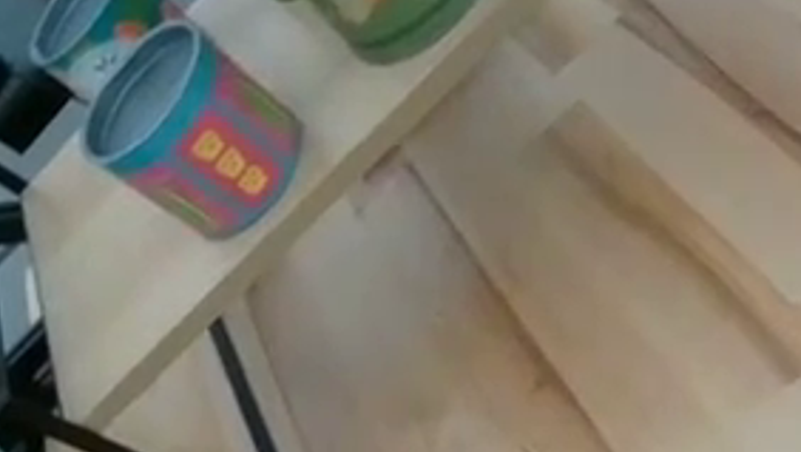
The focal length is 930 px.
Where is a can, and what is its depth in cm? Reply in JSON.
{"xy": [188, 129], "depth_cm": 32.9}
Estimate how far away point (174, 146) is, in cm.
33.1
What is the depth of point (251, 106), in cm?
34.4
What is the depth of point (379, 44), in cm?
34.2
